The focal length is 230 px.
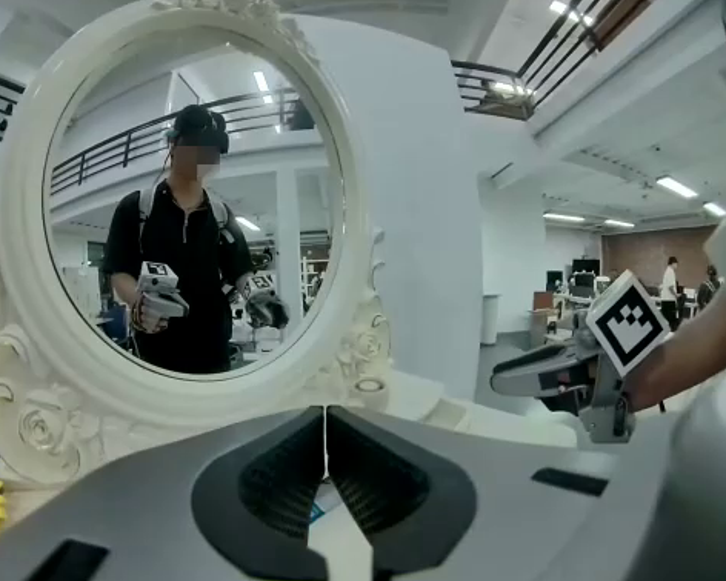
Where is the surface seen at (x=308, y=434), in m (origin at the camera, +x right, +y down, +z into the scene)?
(-0.021, 0.059, 0.084)

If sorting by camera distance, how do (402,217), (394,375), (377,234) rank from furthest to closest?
(402,217) > (394,375) > (377,234)

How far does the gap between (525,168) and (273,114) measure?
132.71 inches

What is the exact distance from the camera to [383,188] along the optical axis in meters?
0.715

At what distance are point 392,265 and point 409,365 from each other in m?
0.338

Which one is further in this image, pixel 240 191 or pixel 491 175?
pixel 491 175

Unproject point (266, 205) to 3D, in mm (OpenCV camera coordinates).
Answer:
(-1178, -1089, 2655)

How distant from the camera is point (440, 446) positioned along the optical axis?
6.7cm

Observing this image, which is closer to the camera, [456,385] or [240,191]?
[456,385]

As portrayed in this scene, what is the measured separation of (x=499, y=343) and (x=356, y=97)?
3763 mm

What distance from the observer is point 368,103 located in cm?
68.6

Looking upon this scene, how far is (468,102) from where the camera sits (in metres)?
2.358

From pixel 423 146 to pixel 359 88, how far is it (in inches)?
12.19

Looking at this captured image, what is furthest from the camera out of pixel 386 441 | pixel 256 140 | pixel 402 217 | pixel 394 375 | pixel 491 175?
pixel 491 175

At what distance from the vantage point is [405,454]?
6.3 cm

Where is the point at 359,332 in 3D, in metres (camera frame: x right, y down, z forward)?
(-0.006, 0.079, 0.433)

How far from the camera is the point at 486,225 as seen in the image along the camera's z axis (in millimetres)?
3464

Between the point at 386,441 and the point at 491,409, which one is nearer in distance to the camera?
the point at 386,441

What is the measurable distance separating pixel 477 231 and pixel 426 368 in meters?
0.504

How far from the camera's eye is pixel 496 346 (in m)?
3.296

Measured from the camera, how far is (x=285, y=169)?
259.6 centimetres

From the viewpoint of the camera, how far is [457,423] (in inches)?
15.58

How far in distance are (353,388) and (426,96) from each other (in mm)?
979
